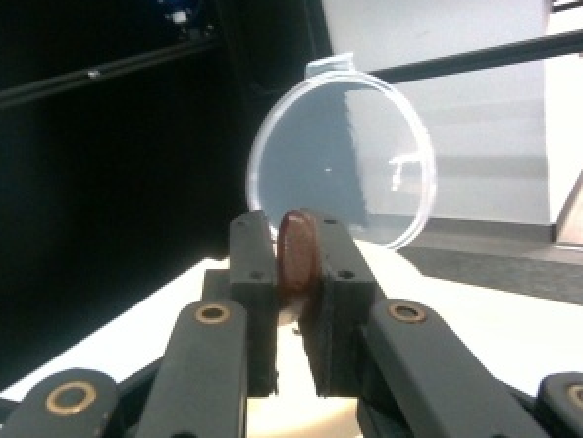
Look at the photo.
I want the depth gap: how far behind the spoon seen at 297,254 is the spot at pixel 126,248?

approx. 1152 mm

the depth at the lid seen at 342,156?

approx. 313 mm

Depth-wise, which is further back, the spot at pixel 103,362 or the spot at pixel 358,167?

the spot at pixel 103,362

